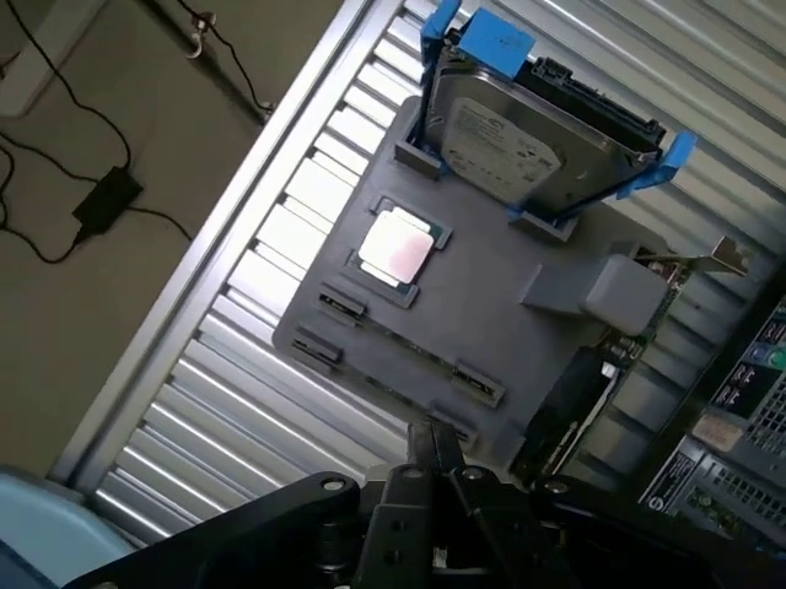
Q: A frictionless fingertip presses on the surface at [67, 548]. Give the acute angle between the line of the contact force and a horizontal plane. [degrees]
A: 88
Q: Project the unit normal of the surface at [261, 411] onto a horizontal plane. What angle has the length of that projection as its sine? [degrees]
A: 0
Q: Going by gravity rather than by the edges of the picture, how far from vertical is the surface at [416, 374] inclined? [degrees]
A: 89
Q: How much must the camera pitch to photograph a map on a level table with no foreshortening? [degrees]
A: 2
